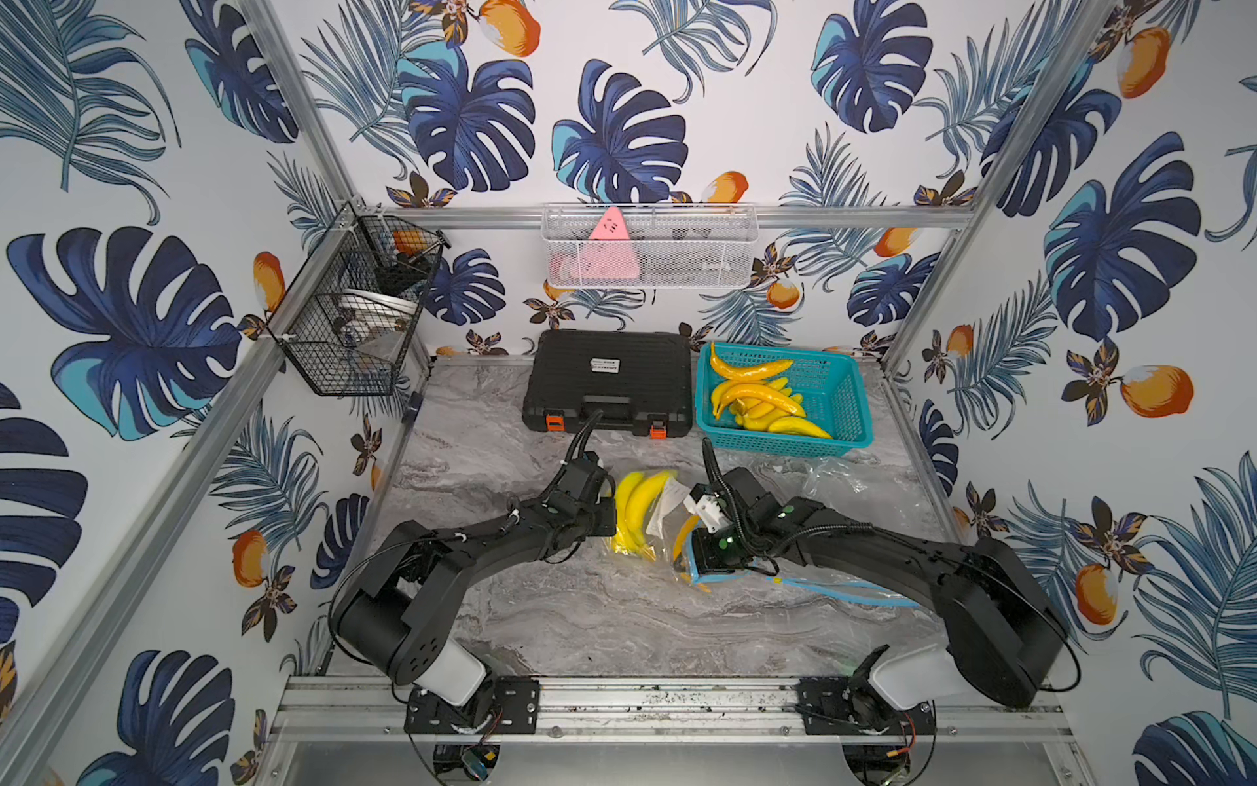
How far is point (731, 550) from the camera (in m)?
0.737
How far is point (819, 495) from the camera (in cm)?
92.6
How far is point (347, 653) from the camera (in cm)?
45.6
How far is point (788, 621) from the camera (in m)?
0.848
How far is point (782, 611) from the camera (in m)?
0.858
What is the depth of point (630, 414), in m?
1.054
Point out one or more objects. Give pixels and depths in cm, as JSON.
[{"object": "aluminium front rail", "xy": [710, 714], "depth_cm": 76.1}, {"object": "black plastic tool case", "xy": [604, 382], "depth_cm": 110.3}]
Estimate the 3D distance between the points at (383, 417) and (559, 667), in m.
0.672
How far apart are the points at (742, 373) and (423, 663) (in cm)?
86.7
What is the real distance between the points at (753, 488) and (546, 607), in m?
0.431
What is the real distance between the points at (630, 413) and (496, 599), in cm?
45.0
